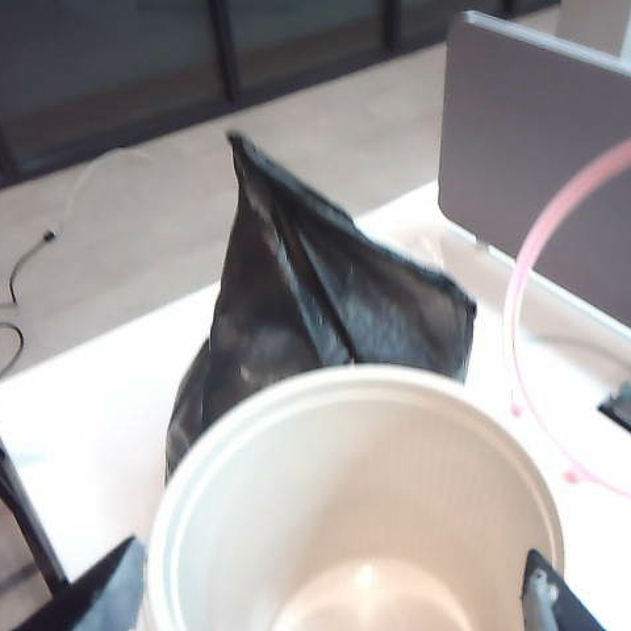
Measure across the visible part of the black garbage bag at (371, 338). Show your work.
True span ~ 22.0 cm
Edge pixels: (216, 306), (466, 359)
Span in the image = sqrt((466 - 216)**2 + (359 - 306)**2) = 256 px
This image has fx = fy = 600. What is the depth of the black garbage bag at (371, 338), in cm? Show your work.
Distance = focal length * true span / span in the image = 600 * 22.0 / 256 = 51.6 cm
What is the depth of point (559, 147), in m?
0.756
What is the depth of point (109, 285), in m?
2.060
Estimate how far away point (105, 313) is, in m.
1.959
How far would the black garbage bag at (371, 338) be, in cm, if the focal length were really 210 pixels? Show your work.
Distance = focal length * true span / span in the image = 210 * 22.0 / 256 = 18.0 cm
